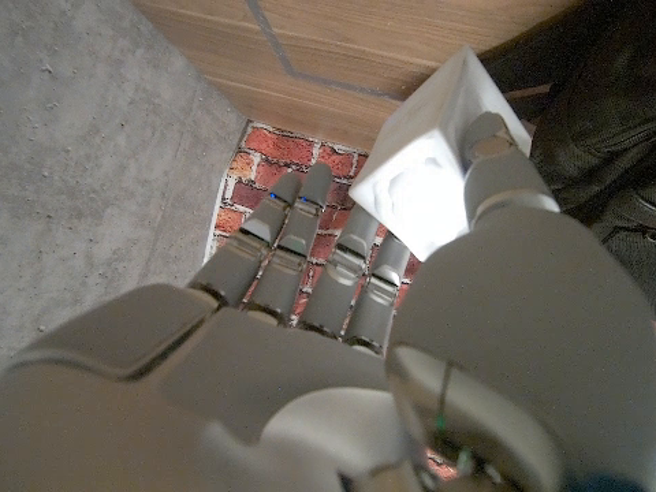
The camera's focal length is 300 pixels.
[INFO] sensor-to-small white block at (436,172) distance: 0.110 metres
[INFO] the spot at pixel (567,19) depth estimate: 0.239 metres
[INFO] the spot at pixel (412,148) distance to camera: 0.109 metres
